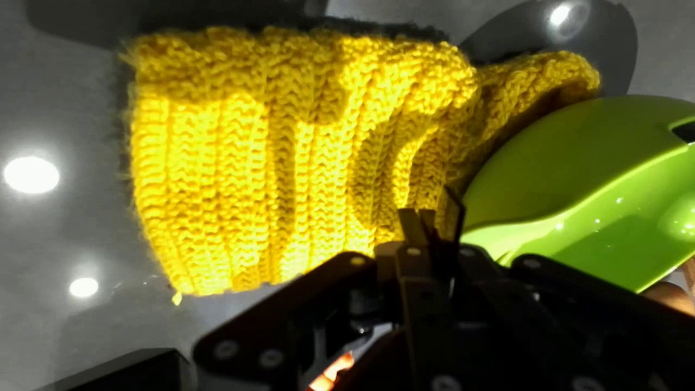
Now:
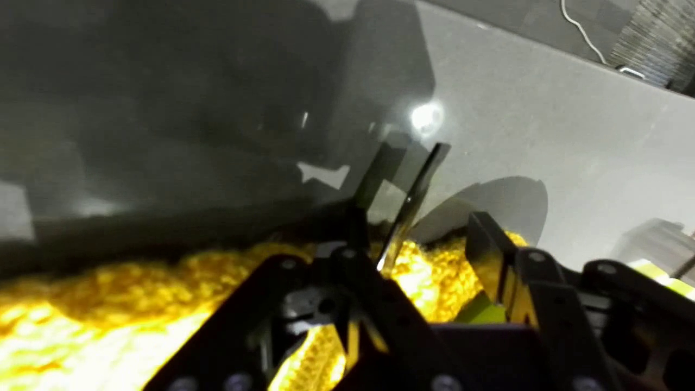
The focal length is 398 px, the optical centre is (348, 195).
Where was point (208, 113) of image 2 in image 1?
out of view
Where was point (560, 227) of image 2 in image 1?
[659, 72]
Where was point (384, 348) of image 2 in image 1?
on the gripper
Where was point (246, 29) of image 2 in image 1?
out of view
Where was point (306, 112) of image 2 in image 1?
out of view
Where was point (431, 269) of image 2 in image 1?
[477, 76]
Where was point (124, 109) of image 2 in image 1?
out of view
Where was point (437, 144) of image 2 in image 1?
out of view
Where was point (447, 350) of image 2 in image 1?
on the gripper
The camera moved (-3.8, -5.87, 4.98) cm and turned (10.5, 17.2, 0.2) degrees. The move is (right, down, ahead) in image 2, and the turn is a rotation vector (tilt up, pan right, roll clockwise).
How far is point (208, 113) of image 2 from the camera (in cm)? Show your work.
In image 1: out of view, so can't triangulate
Estimated depth ~ 10.7 cm
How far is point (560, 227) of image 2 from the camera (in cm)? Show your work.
In image 1: (659, 72)
Lens distortion: small
Without the rotation = (659, 72) rotated by (-10.5, -17.2, -0.2) degrees = (492, 161)
Parallax in x = 492 - 560 = -68 px
Pixels from centre = 492 - 348 = 144 px
Depth = (focal length * move right - pixels from centre * move ahead) / parallax = (398 * (-3.8) - 144 * 4.98) / (-68) = (-1512.4 - 717.12) / (-68) = -2229.52 / (-68) = 32.8 cm
